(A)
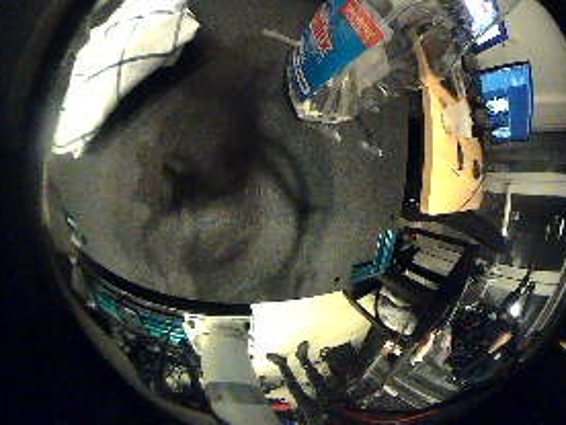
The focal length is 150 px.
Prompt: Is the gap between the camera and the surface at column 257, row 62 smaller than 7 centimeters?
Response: no

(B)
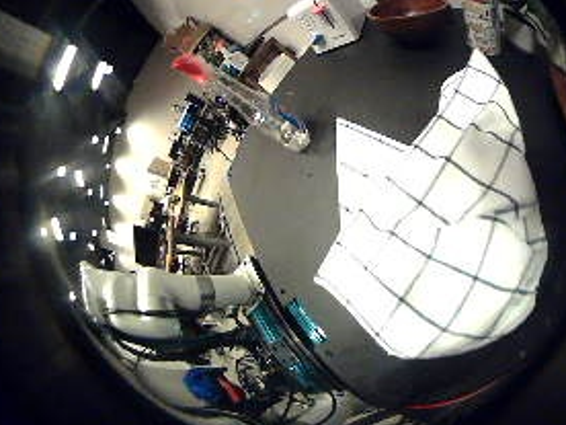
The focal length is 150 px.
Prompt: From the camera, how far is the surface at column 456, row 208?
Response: 8.7 centimeters

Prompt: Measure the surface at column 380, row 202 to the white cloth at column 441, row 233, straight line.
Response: 7.8 centimeters

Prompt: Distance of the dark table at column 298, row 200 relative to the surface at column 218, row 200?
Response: 270.4 centimeters

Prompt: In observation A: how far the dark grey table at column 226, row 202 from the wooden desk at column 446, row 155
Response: 54.4 centimeters

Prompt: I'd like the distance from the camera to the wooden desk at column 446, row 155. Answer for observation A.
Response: 26.0 centimeters

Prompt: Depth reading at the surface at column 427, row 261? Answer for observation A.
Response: 147.6 centimeters

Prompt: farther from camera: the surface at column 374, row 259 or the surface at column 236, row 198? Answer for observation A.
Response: the surface at column 374, row 259

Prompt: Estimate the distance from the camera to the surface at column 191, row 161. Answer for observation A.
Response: 13.1 centimeters

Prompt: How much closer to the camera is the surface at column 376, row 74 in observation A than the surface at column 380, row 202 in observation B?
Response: 11.5 centimeters

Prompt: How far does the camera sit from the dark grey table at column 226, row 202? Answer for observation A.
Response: 14.8 centimeters

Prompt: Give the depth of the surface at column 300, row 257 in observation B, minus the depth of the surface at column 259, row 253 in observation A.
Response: 10.2 centimeters

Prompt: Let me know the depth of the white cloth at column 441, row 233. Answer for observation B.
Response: 10.1 centimeters

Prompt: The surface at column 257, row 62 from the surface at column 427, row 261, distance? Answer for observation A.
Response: 249.2 centimeters

